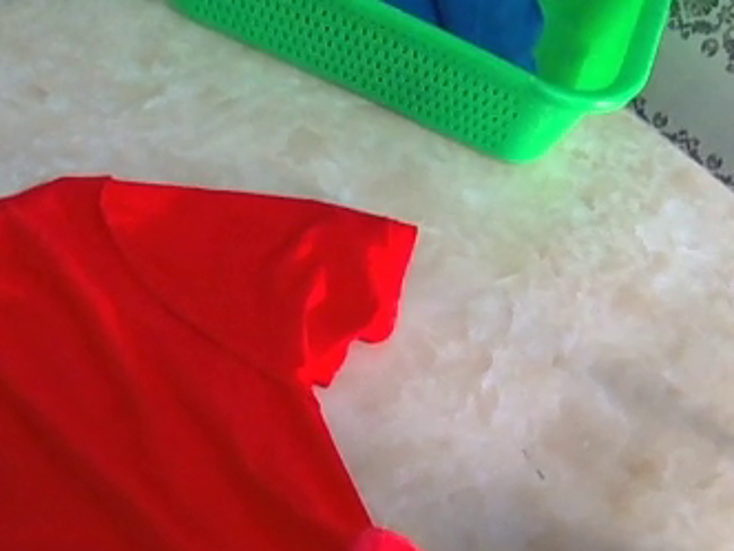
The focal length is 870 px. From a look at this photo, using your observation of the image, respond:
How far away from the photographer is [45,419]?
1.428ft

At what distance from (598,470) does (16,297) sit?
0.346 metres

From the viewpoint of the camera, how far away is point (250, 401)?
47.4cm

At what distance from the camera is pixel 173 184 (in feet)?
1.798

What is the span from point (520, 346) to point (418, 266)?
3.30 inches

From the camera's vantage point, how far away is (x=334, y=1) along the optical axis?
0.564 meters

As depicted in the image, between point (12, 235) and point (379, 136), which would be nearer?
point (12, 235)

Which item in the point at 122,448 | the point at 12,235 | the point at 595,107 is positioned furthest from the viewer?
the point at 595,107

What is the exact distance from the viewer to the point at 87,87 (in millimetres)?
599

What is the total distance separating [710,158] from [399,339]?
39.2 cm

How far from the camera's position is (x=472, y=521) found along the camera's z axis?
47.0 centimetres

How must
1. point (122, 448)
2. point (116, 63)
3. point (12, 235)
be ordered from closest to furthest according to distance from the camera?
point (122, 448) → point (12, 235) → point (116, 63)

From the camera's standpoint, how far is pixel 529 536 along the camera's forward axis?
472 mm

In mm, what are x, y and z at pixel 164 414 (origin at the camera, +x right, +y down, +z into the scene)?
(-107, 74, 456)

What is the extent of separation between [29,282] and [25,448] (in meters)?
0.099

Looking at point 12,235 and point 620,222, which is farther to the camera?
point 620,222

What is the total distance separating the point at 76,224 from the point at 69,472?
0.153 metres

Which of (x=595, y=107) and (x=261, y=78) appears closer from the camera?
(x=595, y=107)

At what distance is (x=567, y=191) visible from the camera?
0.649 meters

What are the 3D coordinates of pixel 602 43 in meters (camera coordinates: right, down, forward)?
(0.181, -0.176, 0.689)

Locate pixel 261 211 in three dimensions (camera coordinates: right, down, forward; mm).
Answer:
(-65, -39, 552)

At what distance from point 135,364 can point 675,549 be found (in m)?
0.324

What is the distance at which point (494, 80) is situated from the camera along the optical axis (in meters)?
0.576
